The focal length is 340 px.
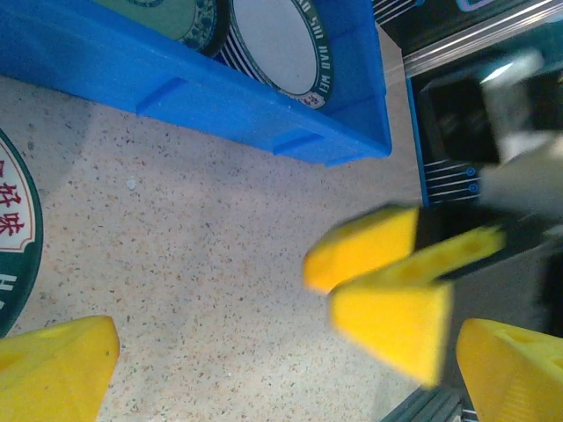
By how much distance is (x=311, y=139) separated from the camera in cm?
31.3

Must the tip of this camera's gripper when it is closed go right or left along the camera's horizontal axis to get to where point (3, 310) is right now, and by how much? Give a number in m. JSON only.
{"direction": "left", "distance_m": 0.140}

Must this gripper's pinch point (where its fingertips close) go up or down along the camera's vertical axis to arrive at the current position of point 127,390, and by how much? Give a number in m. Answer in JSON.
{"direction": "down", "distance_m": 0.084}

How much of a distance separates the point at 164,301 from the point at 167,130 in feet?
0.443

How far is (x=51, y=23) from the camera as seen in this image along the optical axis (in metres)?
0.140

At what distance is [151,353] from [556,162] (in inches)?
10.09

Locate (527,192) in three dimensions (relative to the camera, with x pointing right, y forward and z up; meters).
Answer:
(0.108, 0.149, 0.008)

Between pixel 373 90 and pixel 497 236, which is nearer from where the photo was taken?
pixel 497 236

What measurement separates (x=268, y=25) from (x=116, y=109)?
0.208 m

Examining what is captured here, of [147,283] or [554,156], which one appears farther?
[147,283]

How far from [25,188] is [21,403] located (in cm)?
15.9

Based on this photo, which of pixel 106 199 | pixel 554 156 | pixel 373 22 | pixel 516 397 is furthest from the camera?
pixel 373 22

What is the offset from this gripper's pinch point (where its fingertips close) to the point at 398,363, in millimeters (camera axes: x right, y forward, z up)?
(37, 17, -16)

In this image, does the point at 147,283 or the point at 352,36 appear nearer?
the point at 147,283

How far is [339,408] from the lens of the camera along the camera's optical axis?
0.393 m

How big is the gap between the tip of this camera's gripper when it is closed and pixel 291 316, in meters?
0.275

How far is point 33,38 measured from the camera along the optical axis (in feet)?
0.530

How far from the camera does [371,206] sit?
1.783 ft

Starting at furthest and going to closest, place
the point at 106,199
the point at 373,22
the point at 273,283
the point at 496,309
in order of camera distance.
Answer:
the point at 373,22 → the point at 273,283 → the point at 106,199 → the point at 496,309

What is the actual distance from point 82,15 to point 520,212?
201mm

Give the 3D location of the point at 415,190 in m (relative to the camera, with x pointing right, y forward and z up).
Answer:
(0.282, 0.719, 0.043)

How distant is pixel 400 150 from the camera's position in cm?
68.8

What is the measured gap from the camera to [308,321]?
0.376m

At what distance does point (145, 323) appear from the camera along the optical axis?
0.784 feet

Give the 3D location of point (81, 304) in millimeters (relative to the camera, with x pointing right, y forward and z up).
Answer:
(-124, 210, -58)

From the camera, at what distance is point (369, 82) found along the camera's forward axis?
0.392 metres

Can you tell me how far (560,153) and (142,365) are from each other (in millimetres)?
262
